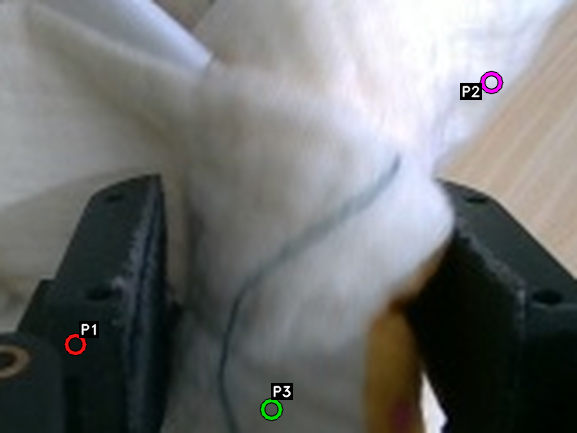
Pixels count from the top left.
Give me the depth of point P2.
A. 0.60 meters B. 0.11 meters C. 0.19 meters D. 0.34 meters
B
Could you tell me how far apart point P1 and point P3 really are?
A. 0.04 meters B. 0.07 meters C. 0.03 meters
C
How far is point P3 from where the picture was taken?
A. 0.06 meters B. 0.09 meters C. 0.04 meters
B
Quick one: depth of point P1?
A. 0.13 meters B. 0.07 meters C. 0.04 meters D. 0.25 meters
B
